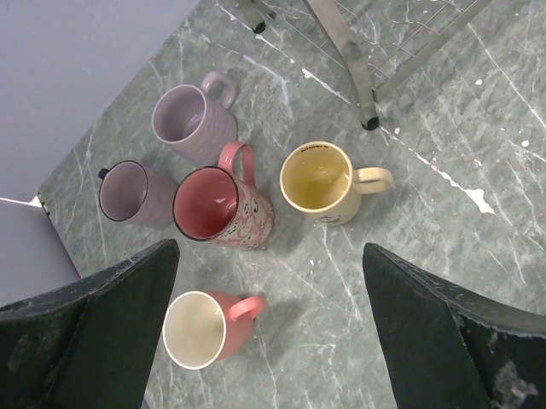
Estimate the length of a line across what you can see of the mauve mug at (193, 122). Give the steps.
True span ≈ 13.4 cm
Endpoints: (173, 148), (230, 79)
Apparent span = √((230 - 173)² + (148 - 79)²) = 89 px
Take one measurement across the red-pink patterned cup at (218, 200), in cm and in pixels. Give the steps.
True span ≈ 10.4 cm
Endpoints: (206, 166), (235, 247)
Apparent span = √((235 - 206)² + (247 - 166)²) = 86 px
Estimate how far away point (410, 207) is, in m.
0.410
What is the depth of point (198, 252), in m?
0.503
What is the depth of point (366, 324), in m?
0.400
